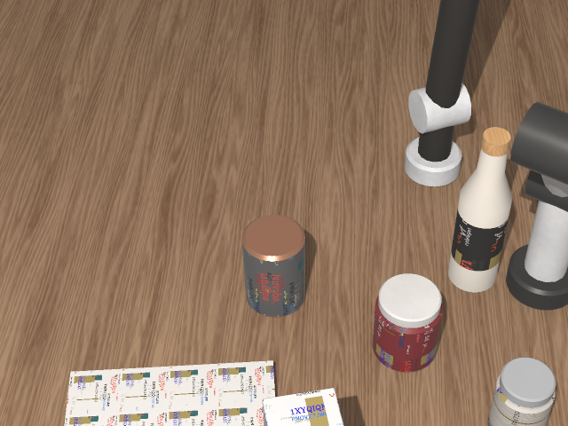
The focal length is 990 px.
The can seen at column 274, row 264 is at a depth of 113.6 centimetres.
The estimated distance from the jar seen at column 407, row 322 to the bottle seen at column 482, row 216 is 15.7 centimetres.
The camera is separated from the bottle seen at column 482, row 216 by 113.6 centimetres.
The real-world distance between the can seen at column 274, row 264 and the point at column 193, row 370 is approximately 15.2 centimetres.
The picture puts the jar seen at column 407, row 322 at a depth of 108.2 centimetres.
distance from the point at column 518, row 347 to the point at column 386, row 309 is roughly 19.0 centimetres
The camera's distance to the point at column 249, row 211 comes out to 133.6 centimetres.
Looking at the point at column 518, row 347 and the point at column 251, row 185, what sits nearer the lens is the point at column 518, row 347.
